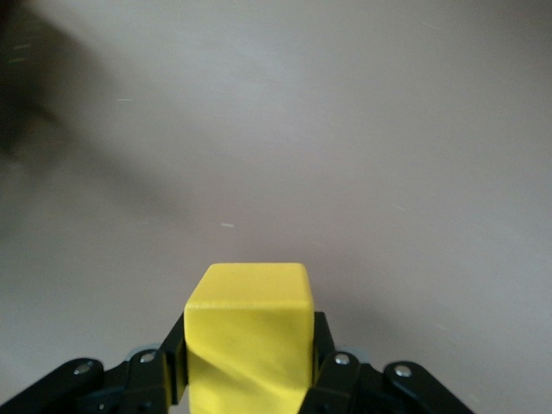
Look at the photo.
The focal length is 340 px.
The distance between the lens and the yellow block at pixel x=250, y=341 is 124 millimetres.
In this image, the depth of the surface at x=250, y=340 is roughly 124 millimetres.
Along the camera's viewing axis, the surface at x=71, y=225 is 404 millimetres out.
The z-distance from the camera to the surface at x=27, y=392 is 98 millimetres.
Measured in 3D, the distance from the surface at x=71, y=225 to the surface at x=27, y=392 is 356 millimetres.
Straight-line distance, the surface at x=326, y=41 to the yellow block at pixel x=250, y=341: 326 millimetres.
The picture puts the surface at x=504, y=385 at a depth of 367 millimetres.
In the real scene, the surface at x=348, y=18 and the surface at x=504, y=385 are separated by 434 millimetres, point to point.
